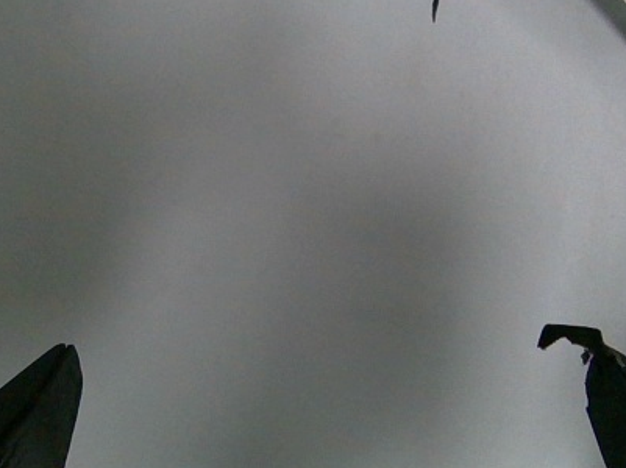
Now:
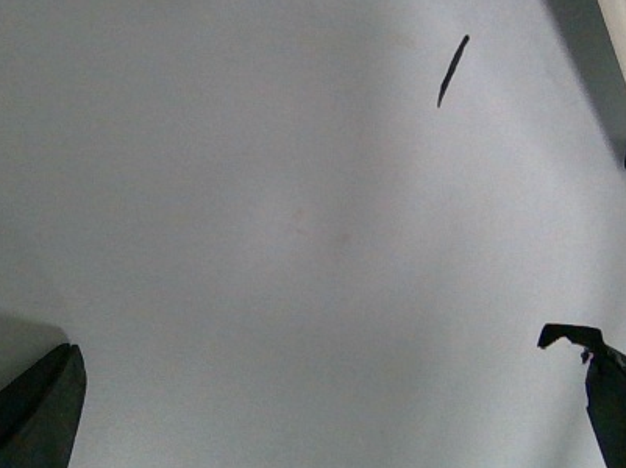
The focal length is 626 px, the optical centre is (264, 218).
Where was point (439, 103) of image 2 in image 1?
[434, 18]
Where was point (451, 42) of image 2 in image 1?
out of view
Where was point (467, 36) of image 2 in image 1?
out of view
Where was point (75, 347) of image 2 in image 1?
on the gripper
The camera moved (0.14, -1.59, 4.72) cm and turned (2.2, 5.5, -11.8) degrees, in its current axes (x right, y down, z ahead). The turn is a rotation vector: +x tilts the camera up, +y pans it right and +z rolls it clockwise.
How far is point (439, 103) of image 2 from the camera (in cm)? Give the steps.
Match in image 1: (434, 18)
Lens distortion: small
With the camera's turn undone = (434, 18) rotated by (-2.2, -5.5, 11.8) degrees = (403, 80)
Parallax in x = 403 - 439 = -36 px
Pixels from centre = 403 - 264 = 139 px
Depth = (focal length × move right - pixels from centre × move ahead) / parallax = (626 × 0.14 - 139 × 4.72) / (-36) = (87.64 - 656.08) / (-36) = -568.44 / (-36) = 15.8 cm
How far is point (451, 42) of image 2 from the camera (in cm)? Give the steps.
Match in image 1: out of view, so can't triangulate
Depth ≈ 16.4 cm
